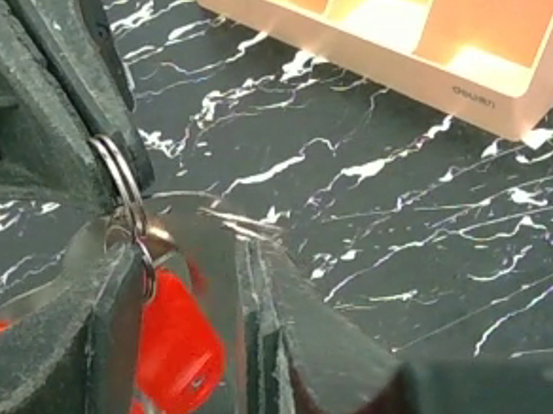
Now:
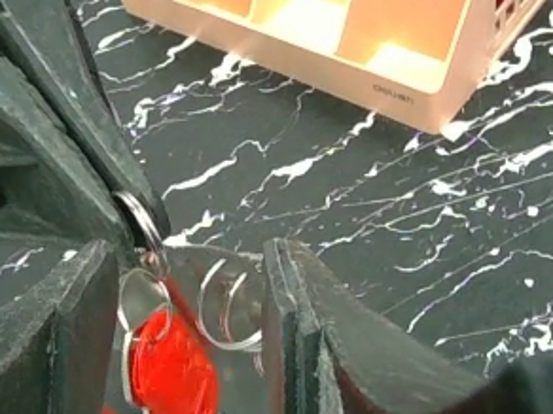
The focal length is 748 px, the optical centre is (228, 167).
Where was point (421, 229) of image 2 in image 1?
[498, 238]
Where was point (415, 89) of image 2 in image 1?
[498, 92]
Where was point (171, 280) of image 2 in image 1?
moved
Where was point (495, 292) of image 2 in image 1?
out of view
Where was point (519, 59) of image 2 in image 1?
out of view
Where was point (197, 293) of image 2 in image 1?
moved
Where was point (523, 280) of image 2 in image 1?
out of view
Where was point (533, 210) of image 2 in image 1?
out of view
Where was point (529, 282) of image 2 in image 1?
out of view
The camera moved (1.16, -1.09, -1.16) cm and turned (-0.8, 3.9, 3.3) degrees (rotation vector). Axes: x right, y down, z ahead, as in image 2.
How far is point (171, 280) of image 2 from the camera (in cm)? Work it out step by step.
Match in image 1: it moved, so can't triangulate
Depth ≈ 16.8 cm
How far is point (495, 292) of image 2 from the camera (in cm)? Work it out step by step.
Match in image 1: out of view, so can't triangulate
Depth ≈ 41.9 cm
